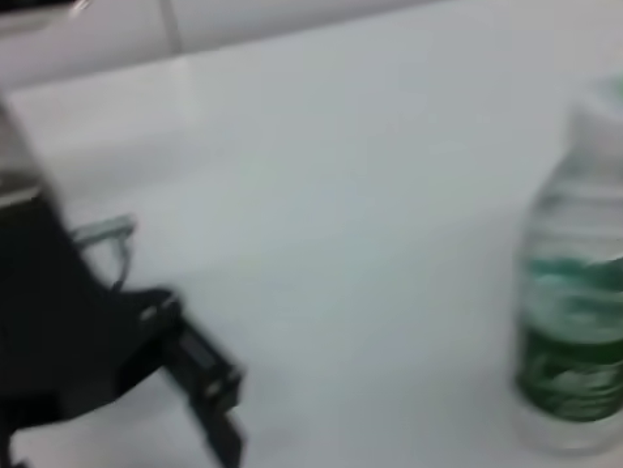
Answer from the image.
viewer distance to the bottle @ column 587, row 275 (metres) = 0.30
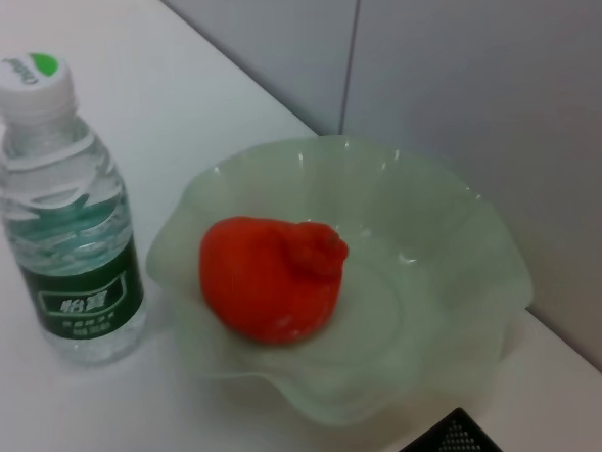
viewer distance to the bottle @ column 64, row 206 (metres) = 0.28
